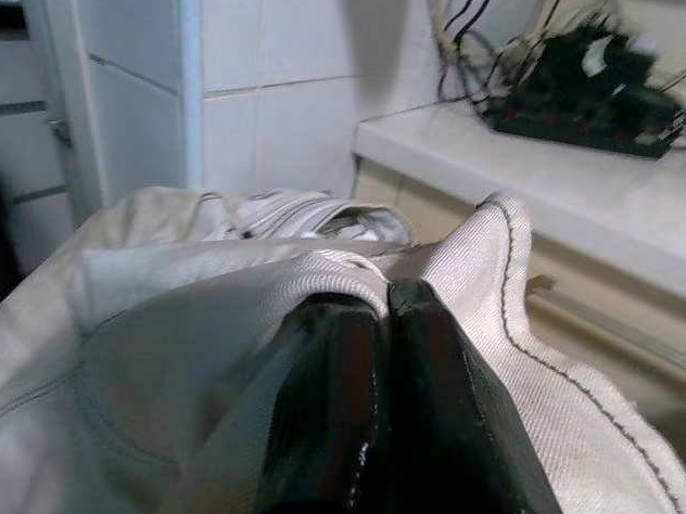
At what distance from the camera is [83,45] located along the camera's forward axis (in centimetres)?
34.3

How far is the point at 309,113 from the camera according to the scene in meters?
0.404

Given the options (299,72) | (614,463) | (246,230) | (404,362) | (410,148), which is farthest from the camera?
(410,148)

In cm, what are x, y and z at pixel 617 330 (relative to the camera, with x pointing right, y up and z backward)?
(25.2, -6.7, -40.4)

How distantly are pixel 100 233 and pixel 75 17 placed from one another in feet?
0.572

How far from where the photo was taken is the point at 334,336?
2.71 inches

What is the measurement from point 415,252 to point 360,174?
0.402 metres

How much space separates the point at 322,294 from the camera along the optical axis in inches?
3.37

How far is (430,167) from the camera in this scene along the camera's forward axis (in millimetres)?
450

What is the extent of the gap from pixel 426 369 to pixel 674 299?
404 mm

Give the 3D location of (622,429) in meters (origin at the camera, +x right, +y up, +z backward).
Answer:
(0.065, -0.040, -0.102)

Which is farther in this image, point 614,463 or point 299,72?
point 299,72

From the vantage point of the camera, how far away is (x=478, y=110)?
58.8cm

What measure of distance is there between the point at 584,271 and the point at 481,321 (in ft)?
1.098

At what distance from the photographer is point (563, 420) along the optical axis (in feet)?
0.324

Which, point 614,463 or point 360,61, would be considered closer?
point 614,463

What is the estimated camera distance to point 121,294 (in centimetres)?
16.2

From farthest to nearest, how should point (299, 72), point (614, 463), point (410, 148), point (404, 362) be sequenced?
point (410, 148)
point (299, 72)
point (614, 463)
point (404, 362)

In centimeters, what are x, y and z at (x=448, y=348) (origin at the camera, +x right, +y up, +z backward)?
(1.6, -1.4, -6.8)

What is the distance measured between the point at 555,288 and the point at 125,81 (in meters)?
0.416

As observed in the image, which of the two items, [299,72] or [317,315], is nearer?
[317,315]

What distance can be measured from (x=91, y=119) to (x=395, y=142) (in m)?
0.287

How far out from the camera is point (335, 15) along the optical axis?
0.368m
